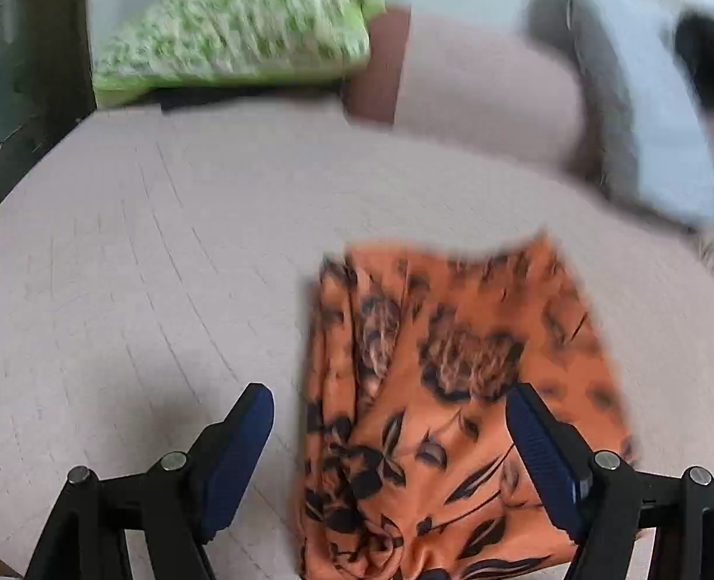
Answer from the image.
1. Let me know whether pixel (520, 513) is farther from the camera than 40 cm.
no
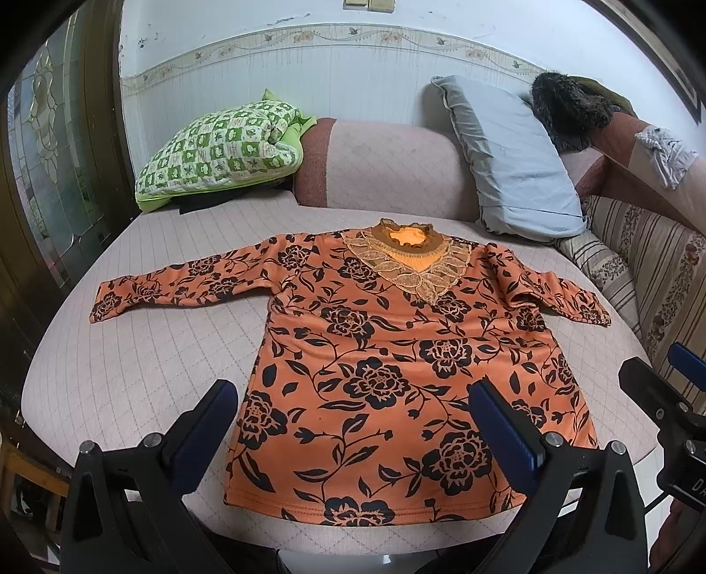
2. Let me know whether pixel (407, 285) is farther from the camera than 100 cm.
no
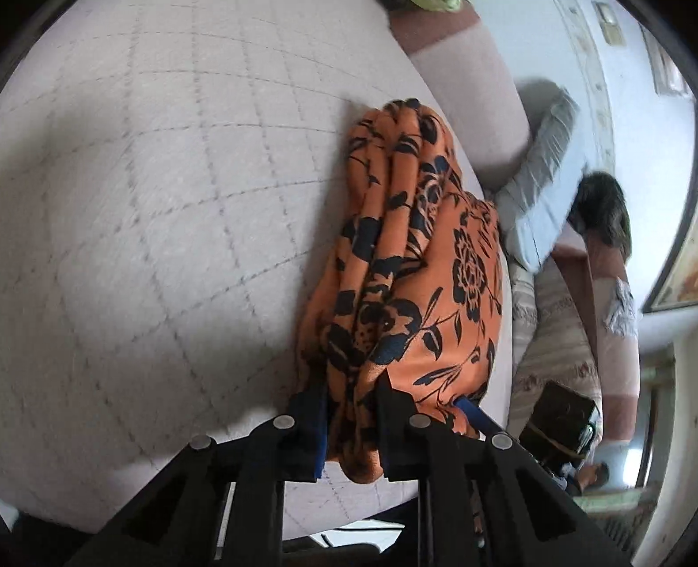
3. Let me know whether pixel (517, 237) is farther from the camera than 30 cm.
yes
